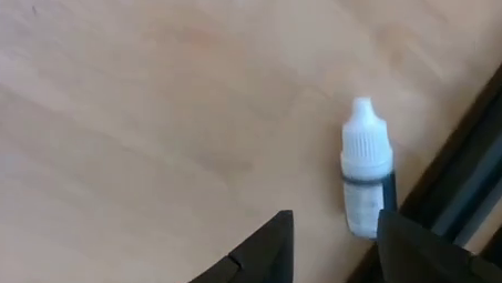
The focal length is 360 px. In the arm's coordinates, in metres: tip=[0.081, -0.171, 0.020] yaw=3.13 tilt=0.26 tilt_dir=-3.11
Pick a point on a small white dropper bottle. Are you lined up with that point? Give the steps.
Small white dropper bottle: at (366, 172)
Spot straight below the gripper: (307, 186)
Offset right in the picture ≈ 0.017 m
Offset up in the picture ≈ 0.009 m
Picture right, in the arm's axes = (cos(yaw), sin(yaw)) = (cos(3.13), sin(3.13)) = (-1.000, 0.012)
Picture up, in the arm's axes = (-sin(yaw), cos(yaw)) = (-0.012, -1.000)
Move = offset right × picture right + offset up × picture up = 0.017 × (-1.000, 0.012) + 0.009 × (-0.012, -1.000) = (-0.017, -0.009) m
Goal = tip + move = (0.081, -0.171) + (-0.017, -0.009) = (0.064, -0.180) m
Length of the move = √((-0.017)² + (-0.009)²) = 0.019 m
Lined up (within 0.02 m)? 0.019 < 0.02, so yes
